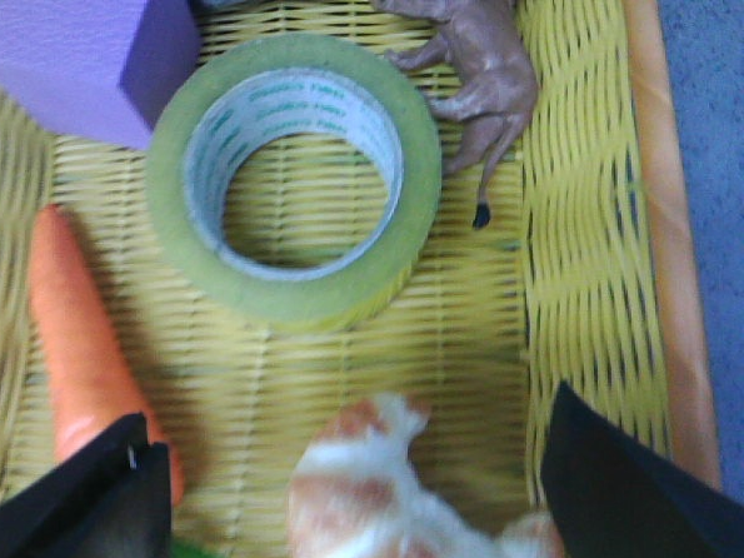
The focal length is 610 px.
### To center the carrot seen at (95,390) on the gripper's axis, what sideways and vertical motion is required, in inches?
left 3.7 inches, down 1.8 inches

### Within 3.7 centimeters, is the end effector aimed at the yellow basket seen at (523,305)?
no

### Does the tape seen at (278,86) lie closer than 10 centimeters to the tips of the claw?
no

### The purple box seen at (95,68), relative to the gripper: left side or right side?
left

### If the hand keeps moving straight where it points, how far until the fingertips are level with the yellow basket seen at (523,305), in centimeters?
14.8 centimeters

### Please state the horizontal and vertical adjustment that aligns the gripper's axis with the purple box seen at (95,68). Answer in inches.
left 3.7 inches, up 2.6 inches

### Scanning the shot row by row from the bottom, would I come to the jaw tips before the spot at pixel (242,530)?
no

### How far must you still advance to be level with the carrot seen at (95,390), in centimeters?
10.1 centimeters

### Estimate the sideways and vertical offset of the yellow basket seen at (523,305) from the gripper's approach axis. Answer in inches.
right 2.9 inches, down 1.2 inches

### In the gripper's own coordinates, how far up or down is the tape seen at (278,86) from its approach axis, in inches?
up 2.3 inches

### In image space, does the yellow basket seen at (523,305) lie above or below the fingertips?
above

